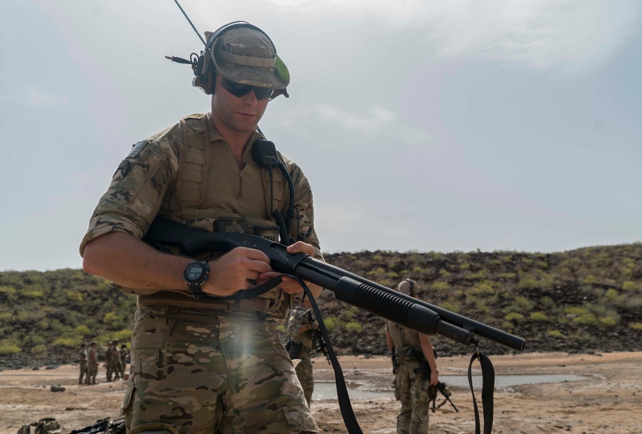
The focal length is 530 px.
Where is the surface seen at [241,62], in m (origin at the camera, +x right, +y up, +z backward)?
(-0.42, 0.81, -2.80)

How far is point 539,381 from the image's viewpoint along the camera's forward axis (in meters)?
16.6

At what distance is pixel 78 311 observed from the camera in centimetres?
3534

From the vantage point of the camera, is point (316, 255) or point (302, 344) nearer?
point (316, 255)

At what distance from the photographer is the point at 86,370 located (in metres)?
17.9

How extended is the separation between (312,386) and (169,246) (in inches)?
298

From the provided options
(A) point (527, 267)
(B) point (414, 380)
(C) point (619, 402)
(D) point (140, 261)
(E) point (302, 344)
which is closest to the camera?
(D) point (140, 261)

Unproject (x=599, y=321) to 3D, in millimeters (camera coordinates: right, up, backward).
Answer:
(14338, -5362, -27406)

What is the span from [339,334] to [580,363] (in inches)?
445

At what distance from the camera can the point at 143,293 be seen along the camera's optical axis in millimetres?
2484

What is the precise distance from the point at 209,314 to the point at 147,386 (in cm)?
42

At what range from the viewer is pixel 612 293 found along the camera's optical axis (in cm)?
3103

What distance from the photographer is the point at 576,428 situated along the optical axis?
9680 mm

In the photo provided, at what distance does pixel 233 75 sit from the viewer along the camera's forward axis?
2758 mm

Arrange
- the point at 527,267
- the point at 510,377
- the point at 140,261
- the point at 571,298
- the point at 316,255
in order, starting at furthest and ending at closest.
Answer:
the point at 527,267
the point at 571,298
the point at 510,377
the point at 316,255
the point at 140,261

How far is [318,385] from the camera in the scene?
16.1 m

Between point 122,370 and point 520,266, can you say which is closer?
point 122,370

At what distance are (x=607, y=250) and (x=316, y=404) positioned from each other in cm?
3697

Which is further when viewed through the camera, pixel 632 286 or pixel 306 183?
pixel 632 286

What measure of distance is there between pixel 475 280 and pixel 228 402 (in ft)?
115

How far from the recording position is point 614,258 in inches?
1543

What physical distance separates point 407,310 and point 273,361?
730 mm

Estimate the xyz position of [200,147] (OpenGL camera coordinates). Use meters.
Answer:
(-0.62, 0.36, -2.76)
